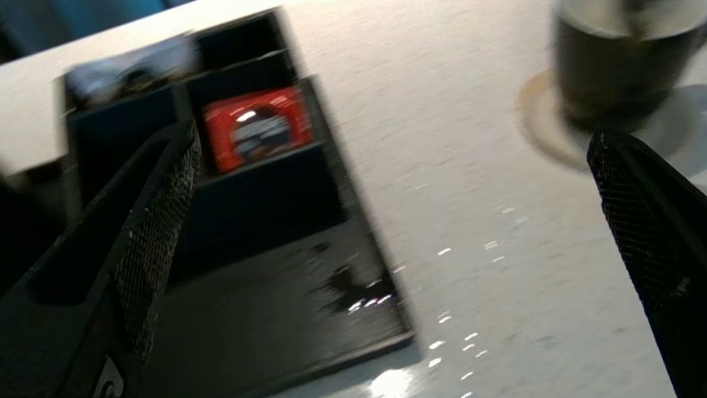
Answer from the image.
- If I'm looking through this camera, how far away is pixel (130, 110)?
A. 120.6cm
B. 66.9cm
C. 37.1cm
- C. 37.1cm
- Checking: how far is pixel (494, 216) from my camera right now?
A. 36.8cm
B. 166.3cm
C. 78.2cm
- A. 36.8cm
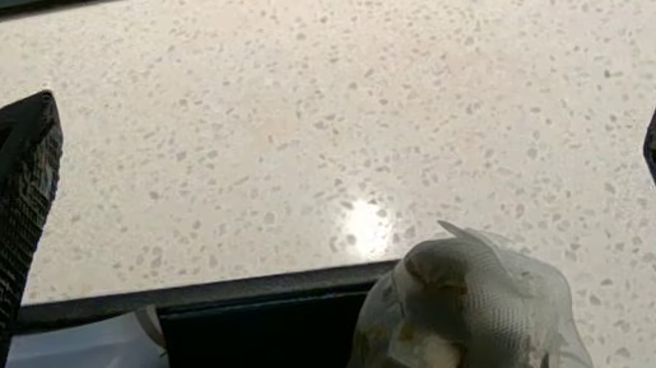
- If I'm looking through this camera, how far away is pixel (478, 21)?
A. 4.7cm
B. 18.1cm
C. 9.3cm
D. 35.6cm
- D. 35.6cm
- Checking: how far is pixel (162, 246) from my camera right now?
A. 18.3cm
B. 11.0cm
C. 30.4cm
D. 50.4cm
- C. 30.4cm
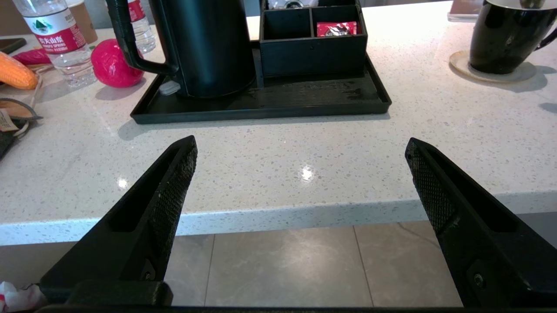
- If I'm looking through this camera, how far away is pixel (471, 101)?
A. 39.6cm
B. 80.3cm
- A. 39.6cm
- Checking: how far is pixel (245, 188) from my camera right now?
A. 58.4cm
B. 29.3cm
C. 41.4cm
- B. 29.3cm
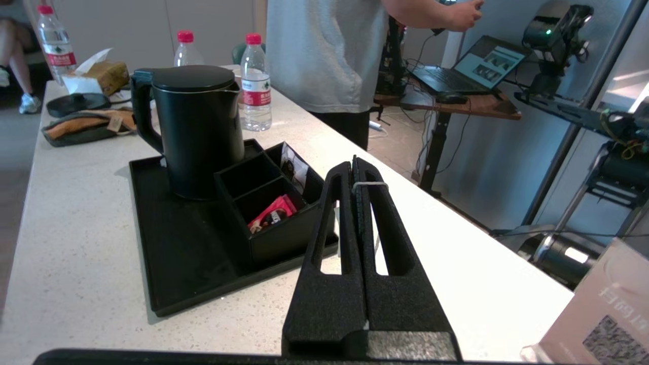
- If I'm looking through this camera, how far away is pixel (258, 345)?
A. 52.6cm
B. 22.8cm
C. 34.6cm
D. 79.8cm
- C. 34.6cm
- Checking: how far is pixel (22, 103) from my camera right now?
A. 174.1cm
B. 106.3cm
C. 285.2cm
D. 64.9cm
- C. 285.2cm
